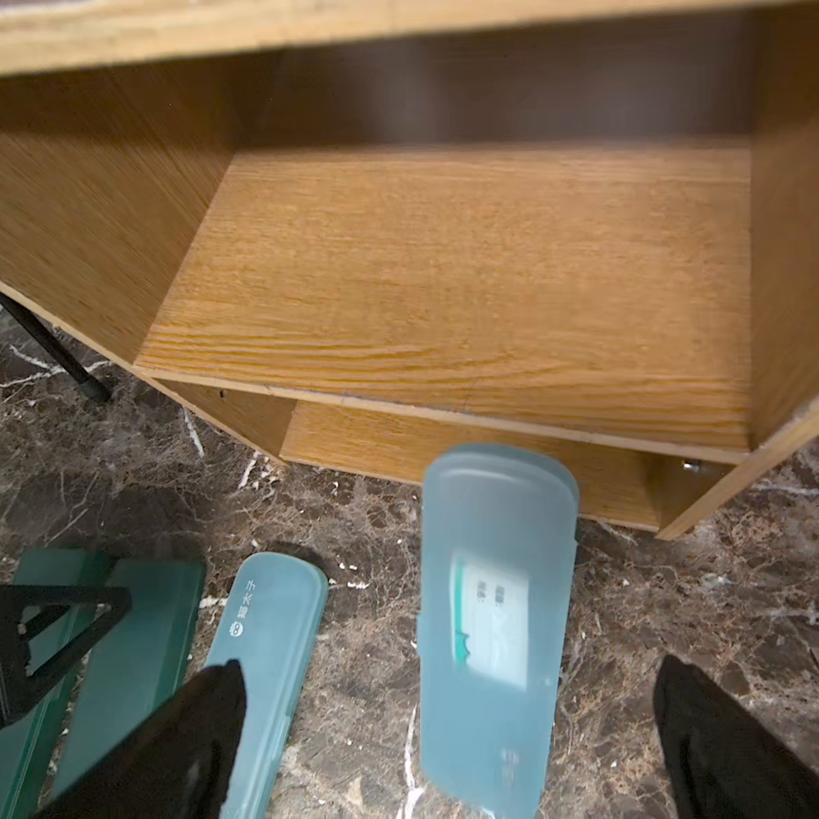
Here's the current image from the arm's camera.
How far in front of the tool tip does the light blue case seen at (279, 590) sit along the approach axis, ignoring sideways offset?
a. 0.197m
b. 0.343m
a.
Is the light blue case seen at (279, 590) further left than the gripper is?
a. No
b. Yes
b.
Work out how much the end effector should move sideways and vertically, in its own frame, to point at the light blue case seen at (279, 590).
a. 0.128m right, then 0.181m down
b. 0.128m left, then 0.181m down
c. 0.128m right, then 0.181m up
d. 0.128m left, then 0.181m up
b.
